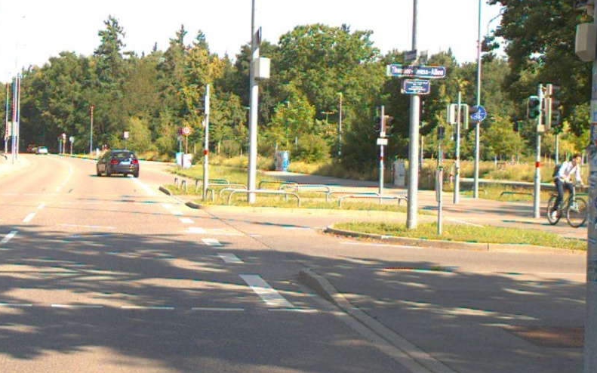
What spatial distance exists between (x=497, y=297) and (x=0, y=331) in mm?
5513

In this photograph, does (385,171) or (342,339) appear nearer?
(342,339)

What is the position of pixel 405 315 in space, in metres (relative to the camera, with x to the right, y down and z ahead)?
(0.98, 1.14, 11.60)

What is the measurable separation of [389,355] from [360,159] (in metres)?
59.4

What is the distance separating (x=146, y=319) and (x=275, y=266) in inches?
219

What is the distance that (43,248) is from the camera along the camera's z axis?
60.0ft

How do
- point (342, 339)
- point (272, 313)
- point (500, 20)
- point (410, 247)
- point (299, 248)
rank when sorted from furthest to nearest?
1. point (500, 20)
2. point (410, 247)
3. point (299, 248)
4. point (272, 313)
5. point (342, 339)

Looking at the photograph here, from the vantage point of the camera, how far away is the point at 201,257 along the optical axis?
57.2 ft

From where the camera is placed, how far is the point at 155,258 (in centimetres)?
1705

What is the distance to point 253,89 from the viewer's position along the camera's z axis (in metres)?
33.1

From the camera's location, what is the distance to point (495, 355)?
368 inches

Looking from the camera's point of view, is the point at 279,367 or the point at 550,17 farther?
the point at 550,17

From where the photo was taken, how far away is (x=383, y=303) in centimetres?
1244

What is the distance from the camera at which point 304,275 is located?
15020 millimetres

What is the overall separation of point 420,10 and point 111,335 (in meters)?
15.1

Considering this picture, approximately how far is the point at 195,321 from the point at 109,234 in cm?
1116

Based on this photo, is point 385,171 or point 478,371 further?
point 385,171

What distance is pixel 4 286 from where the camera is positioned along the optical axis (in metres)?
13.0

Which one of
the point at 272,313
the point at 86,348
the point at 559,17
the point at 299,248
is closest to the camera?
the point at 86,348

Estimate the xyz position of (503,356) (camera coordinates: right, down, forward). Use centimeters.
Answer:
(152, 120, 938)

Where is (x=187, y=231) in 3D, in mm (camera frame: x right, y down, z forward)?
(-2091, 808, 22999)

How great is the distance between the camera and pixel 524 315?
11831 millimetres

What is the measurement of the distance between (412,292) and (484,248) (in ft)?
28.4
